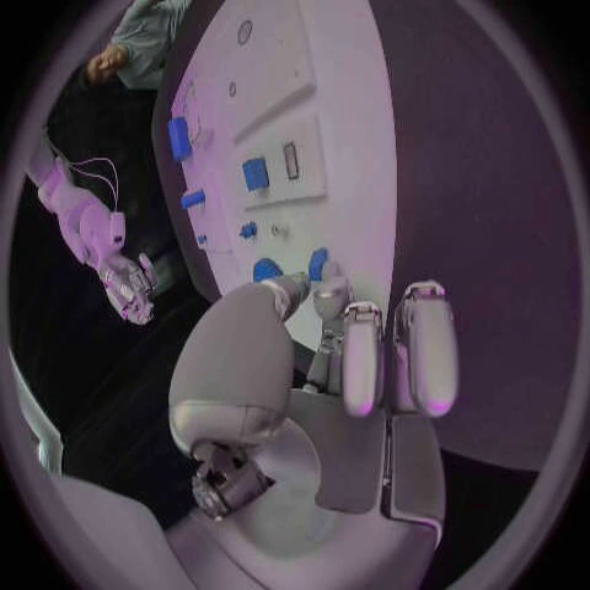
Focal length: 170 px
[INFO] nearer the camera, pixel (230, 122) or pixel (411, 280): pixel (411, 280)
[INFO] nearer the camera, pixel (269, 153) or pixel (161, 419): pixel (269, 153)
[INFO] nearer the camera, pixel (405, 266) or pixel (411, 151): pixel (411, 151)
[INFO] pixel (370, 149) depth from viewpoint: 86 mm
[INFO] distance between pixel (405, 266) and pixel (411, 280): 10 mm
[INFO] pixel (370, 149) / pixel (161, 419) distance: 893 mm
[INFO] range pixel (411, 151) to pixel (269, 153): 112 mm
